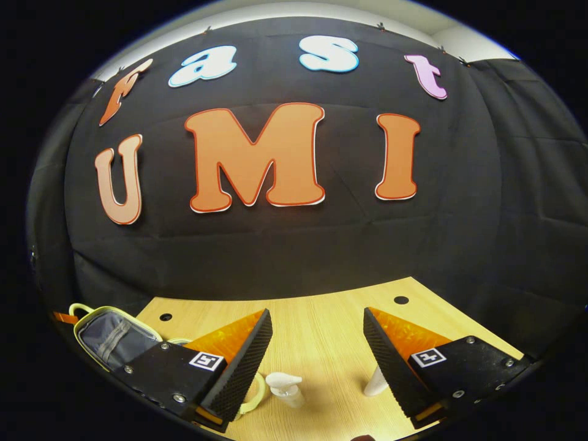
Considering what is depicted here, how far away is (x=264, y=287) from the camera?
612 mm

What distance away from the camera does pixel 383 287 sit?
2.109ft

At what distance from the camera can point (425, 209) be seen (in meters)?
0.57

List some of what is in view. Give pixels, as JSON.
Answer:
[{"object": "white tube", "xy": [376, 383]}, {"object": "pump bottle", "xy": [286, 387]}]

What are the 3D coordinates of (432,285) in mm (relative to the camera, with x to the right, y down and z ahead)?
(628, 338, 687)

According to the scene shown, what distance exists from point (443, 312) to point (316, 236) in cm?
50.1

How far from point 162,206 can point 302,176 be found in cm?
42.4

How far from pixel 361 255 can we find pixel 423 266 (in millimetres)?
326

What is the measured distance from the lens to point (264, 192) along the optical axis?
19.65 inches

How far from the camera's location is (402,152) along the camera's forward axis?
1.633 ft

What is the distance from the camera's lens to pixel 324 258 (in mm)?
590

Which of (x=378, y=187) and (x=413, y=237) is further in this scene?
(x=413, y=237)

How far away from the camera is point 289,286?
61.8 cm

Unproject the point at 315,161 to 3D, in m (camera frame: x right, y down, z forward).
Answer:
(0.054, -0.174, 0.486)

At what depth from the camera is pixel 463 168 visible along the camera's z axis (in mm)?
515

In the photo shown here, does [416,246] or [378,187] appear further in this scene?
[416,246]

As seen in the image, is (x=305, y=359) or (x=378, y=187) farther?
(x=378, y=187)

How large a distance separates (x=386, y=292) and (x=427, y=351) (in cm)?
64.9
